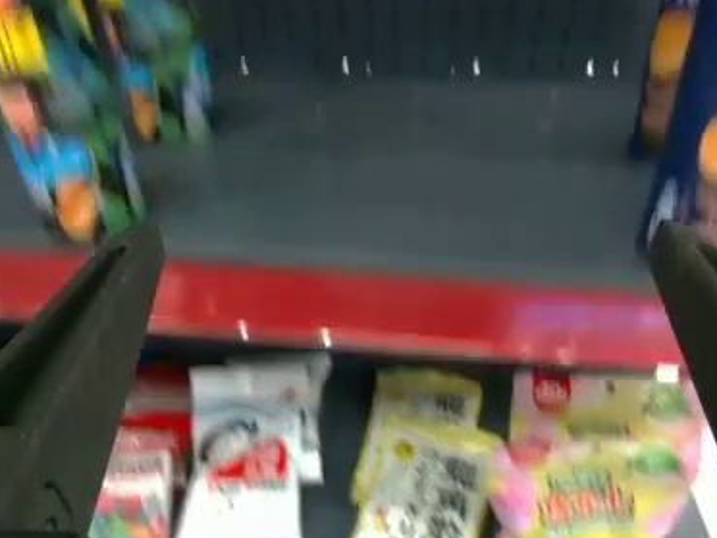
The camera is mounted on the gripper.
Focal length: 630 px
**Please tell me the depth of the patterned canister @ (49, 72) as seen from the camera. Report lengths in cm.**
32.9 centimeters

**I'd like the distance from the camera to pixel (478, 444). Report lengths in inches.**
29.3 inches

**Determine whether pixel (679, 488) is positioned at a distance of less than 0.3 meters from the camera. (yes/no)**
No

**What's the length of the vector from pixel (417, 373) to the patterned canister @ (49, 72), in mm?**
616 millimeters

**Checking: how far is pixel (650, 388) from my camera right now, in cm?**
59.0 centimeters

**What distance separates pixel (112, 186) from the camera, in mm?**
388 millimeters

